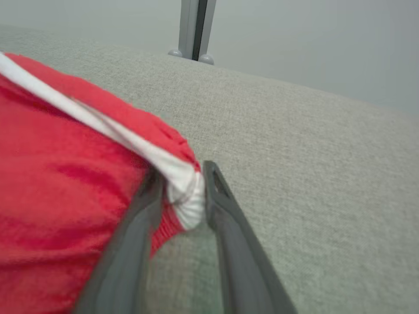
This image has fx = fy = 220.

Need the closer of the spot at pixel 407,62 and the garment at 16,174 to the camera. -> garment at 16,174
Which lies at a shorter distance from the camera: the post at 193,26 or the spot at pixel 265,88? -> spot at pixel 265,88
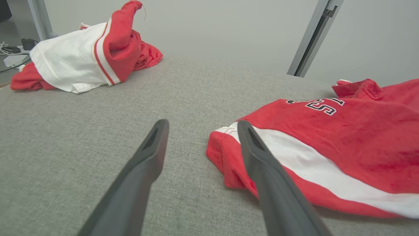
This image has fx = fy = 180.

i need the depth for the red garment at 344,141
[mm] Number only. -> 177
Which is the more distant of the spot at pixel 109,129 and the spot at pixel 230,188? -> spot at pixel 109,129
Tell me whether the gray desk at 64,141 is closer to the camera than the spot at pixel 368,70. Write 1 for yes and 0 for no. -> 1
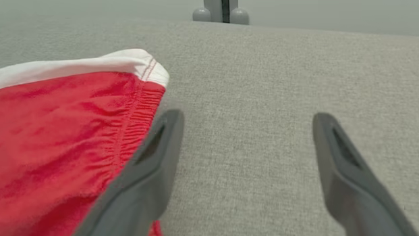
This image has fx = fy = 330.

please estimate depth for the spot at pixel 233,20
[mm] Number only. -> 659
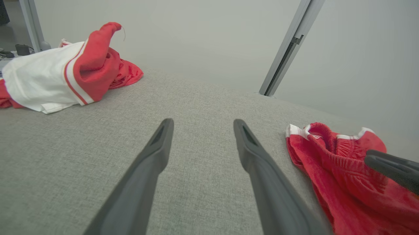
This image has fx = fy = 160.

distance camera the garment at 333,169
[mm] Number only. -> 180
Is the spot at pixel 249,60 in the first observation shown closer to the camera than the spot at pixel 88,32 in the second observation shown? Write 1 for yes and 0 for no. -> 0
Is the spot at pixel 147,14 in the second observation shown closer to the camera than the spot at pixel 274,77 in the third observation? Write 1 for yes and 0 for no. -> 0
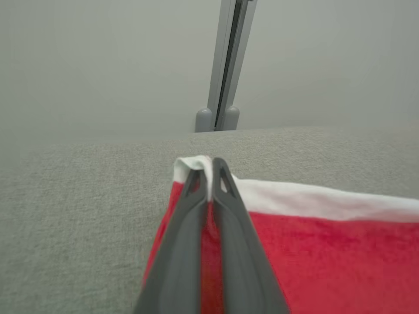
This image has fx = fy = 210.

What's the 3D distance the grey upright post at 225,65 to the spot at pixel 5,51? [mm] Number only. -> 386
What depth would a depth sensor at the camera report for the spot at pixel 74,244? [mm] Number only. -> 118
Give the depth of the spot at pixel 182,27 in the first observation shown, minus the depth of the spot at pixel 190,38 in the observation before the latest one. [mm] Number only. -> -143
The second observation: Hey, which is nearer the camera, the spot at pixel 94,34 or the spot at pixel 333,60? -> spot at pixel 94,34
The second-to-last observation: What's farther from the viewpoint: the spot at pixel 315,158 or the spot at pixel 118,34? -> spot at pixel 118,34
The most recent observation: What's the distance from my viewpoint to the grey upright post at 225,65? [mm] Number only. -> 455
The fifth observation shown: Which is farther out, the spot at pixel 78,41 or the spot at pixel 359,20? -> spot at pixel 359,20
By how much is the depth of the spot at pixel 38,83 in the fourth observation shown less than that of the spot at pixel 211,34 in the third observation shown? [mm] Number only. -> 156
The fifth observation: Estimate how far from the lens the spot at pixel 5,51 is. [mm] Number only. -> 328
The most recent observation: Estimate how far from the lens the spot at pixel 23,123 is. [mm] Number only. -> 410
